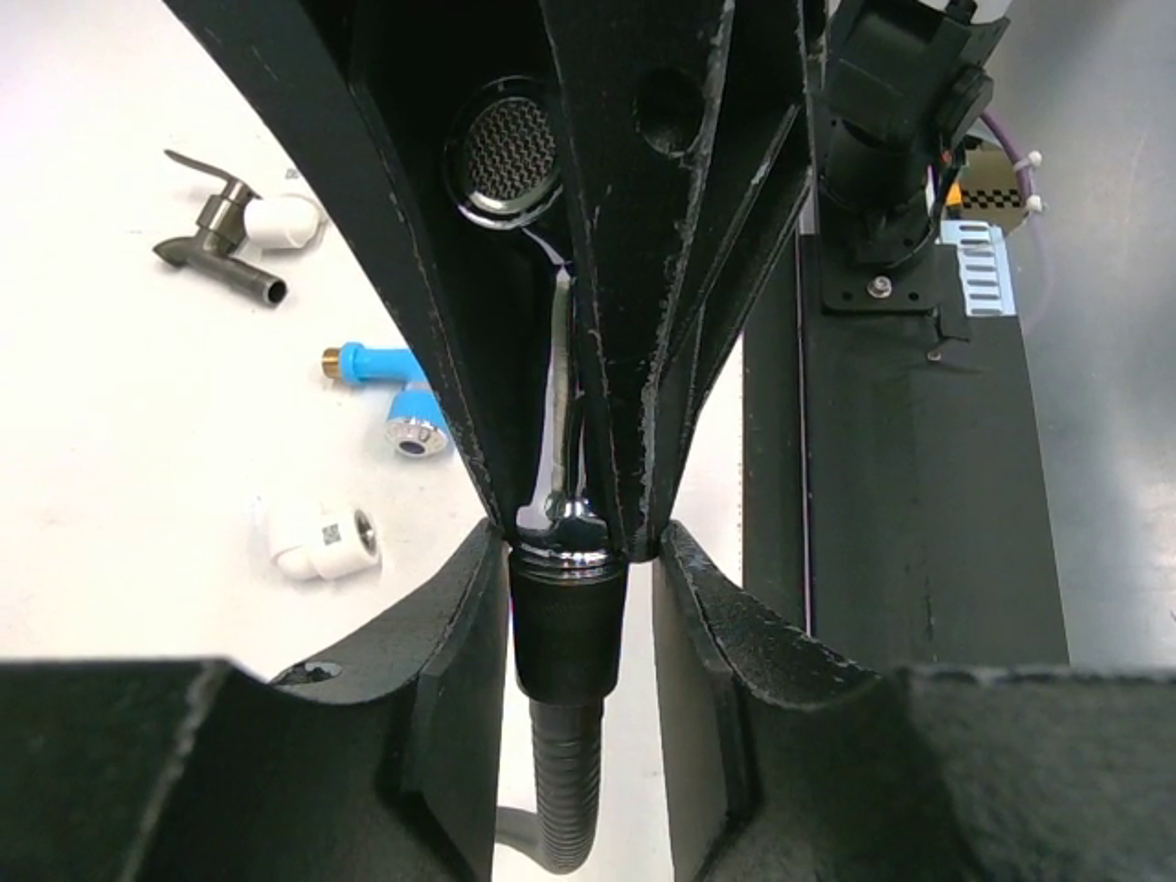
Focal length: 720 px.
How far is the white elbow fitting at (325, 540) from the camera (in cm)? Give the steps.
Real span ~ 5.8 cm
Edge pixels: (268, 544), (375, 538)
Apparent span = sqrt((375 - 268)**2 + (544 - 538)**2) = 107 px
Depth = focal length * real span / apparent span = 720 * 5.8 / 107 = 39.0 cm
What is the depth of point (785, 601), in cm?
39.9
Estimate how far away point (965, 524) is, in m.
0.397
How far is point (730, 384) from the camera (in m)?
0.448
